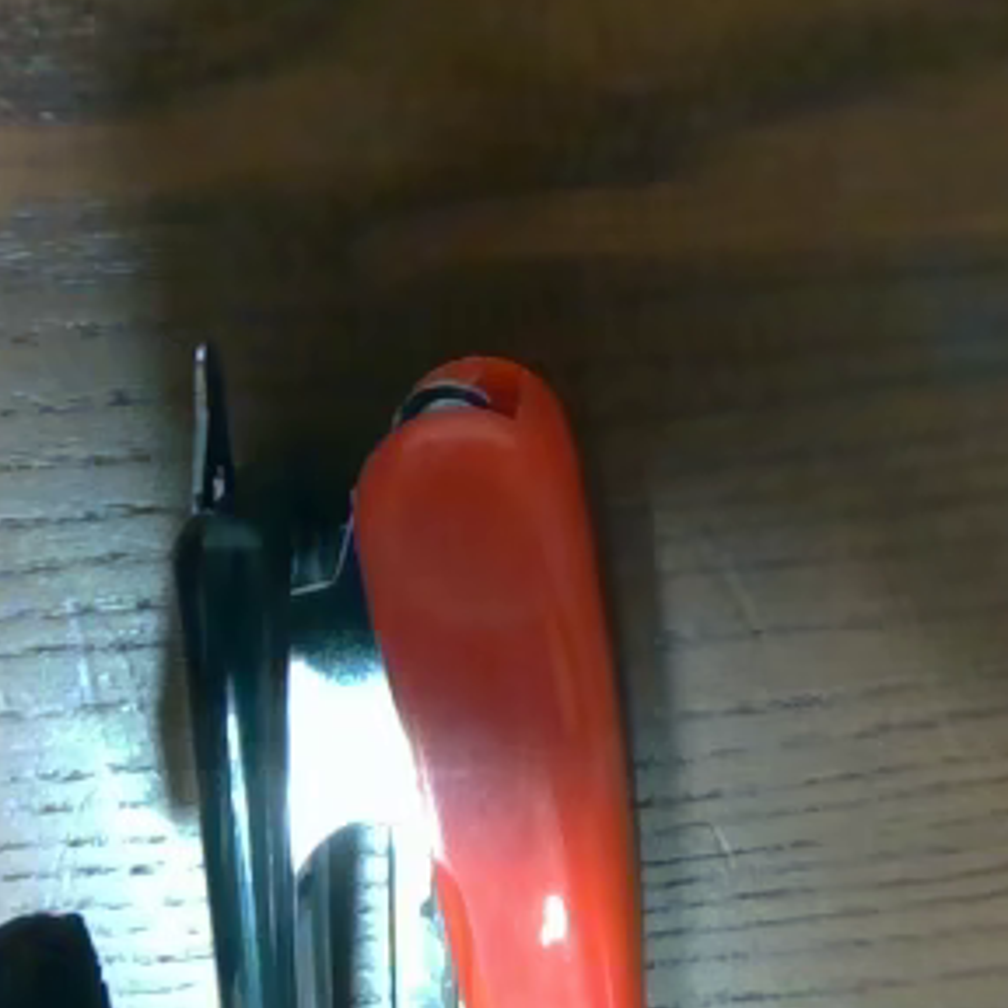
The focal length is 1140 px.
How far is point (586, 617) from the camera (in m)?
0.087
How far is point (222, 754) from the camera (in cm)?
8.9
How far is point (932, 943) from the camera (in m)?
0.124
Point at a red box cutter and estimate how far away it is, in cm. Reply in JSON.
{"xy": [411, 673], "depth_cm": 8.4}
